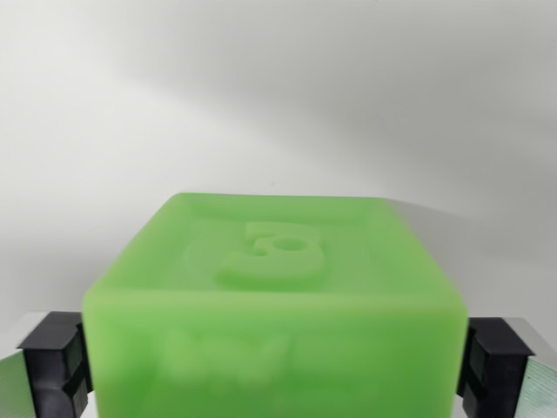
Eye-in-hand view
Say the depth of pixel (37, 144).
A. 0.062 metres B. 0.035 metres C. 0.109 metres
C.
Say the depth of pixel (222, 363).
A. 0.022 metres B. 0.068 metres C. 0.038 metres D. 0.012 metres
B.
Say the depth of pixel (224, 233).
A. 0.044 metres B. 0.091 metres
B.
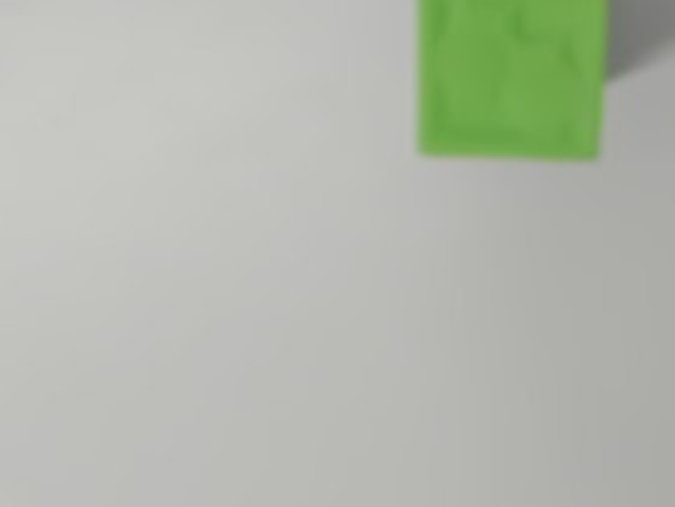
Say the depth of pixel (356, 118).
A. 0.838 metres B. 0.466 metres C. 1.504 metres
B.
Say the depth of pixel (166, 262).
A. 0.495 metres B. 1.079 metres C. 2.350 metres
A.
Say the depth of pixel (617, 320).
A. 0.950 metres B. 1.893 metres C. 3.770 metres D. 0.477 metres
D.
